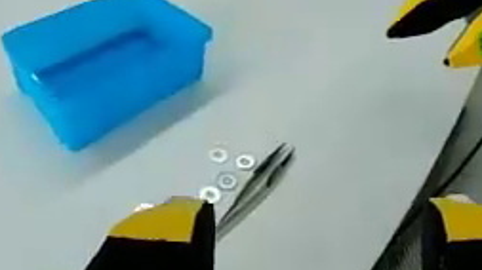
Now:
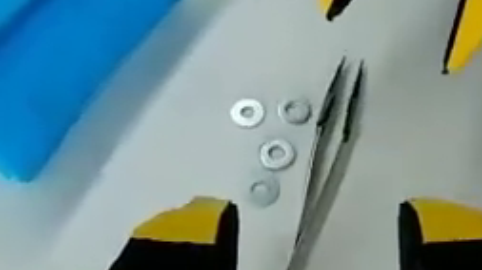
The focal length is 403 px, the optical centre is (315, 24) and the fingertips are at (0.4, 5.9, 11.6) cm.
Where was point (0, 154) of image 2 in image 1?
[69, 129]
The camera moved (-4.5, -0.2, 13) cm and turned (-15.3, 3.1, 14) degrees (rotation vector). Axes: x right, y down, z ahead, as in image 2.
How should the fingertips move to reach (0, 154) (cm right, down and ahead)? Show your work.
Same point in image 1: (69, 129)
Lens distortion: too large to triangulate
Depth by eye ≈ 12.4 cm
Right of the camera ≈ -13.2 cm
Down from the camera ≈ 5.5 cm
From the fingertips = (right, down, depth) - fingertips = (-13.2, 5.5, 12.4) - (0.4, 5.9, 11.6) = (-13.6, -0.4, 0.8) cm
Between the fingers? no
